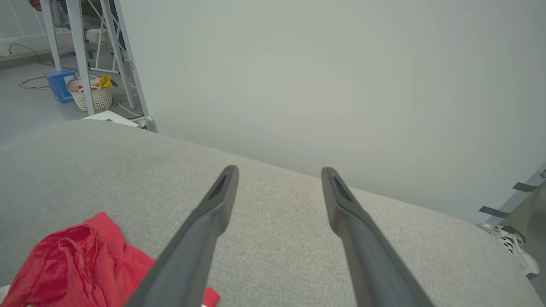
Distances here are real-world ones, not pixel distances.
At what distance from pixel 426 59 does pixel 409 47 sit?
4.2 cm

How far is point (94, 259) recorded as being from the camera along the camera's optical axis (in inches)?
9.04

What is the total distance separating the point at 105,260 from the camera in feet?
0.764

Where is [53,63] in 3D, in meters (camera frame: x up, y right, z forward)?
(1.021, -2.508, 2.258)

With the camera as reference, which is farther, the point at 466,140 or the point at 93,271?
the point at 466,140

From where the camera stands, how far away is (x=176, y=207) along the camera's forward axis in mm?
337

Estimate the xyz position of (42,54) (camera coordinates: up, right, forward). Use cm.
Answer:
(114.5, -267.6, 227.6)

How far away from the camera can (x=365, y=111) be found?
1.692 ft

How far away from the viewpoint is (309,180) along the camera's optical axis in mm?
453

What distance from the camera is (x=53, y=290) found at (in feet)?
0.658

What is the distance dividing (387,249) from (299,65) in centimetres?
51.8

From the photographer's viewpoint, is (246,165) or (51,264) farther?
(246,165)

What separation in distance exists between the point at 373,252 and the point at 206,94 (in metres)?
0.696

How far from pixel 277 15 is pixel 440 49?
1.140 ft

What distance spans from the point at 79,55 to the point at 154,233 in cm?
124.6

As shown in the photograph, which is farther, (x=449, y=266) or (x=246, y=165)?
(x=246, y=165)

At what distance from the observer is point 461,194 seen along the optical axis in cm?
53.0

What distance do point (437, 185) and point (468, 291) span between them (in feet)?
1.093

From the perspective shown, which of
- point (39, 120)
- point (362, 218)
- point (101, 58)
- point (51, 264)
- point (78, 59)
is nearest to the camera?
point (362, 218)

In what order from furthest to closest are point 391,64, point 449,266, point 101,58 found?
point 101,58 → point 391,64 → point 449,266

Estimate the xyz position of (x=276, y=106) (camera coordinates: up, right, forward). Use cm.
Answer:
(13.2, 1.3, 60.2)

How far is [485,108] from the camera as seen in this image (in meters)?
0.420

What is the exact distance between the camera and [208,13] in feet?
1.754
